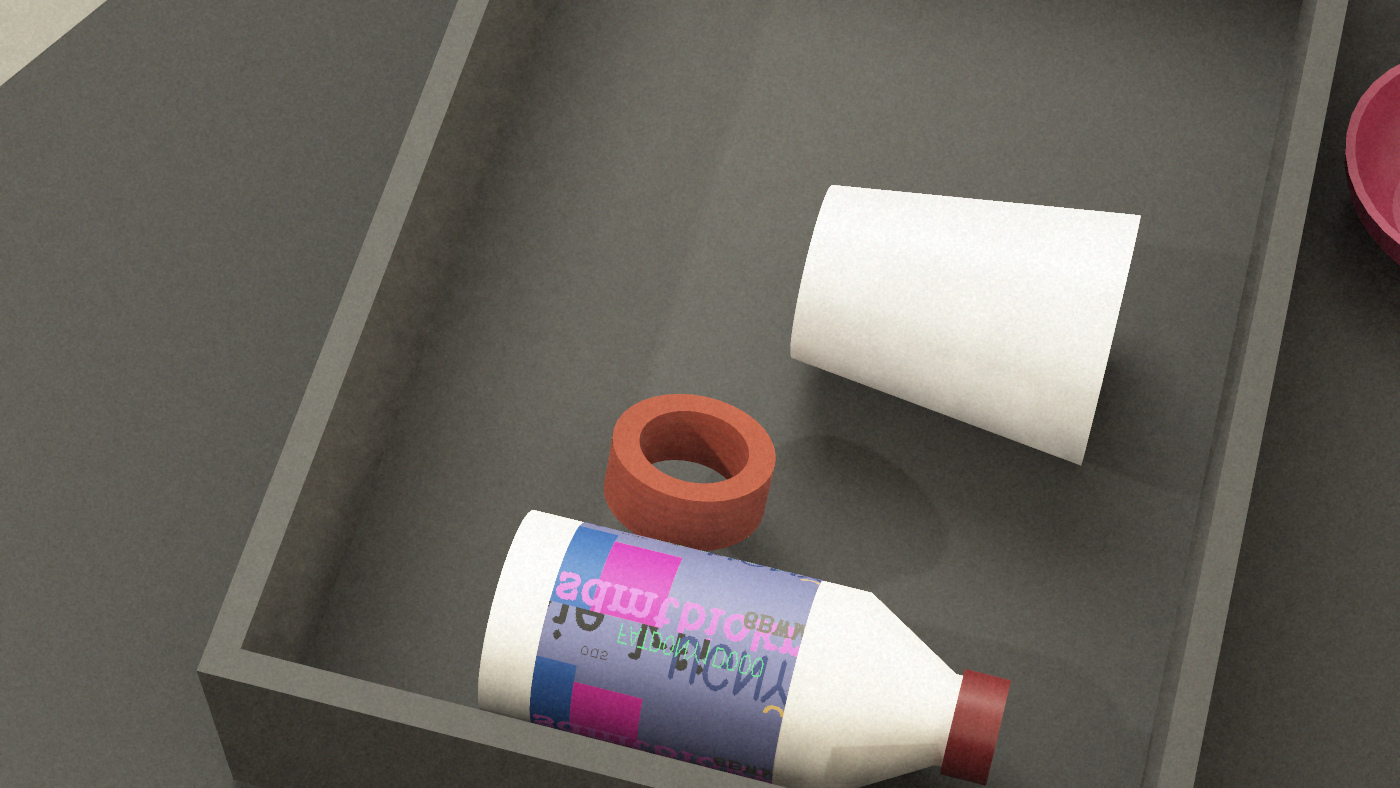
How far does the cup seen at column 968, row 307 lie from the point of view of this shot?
832 millimetres
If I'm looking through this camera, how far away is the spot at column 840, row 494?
875 millimetres
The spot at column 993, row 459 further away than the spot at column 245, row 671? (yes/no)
Yes
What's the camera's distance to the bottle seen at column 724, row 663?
785 millimetres
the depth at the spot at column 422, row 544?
865 millimetres
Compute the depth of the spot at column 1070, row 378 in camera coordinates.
826 millimetres
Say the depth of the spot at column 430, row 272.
885 millimetres
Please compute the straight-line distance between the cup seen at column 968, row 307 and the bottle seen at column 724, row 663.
129 millimetres
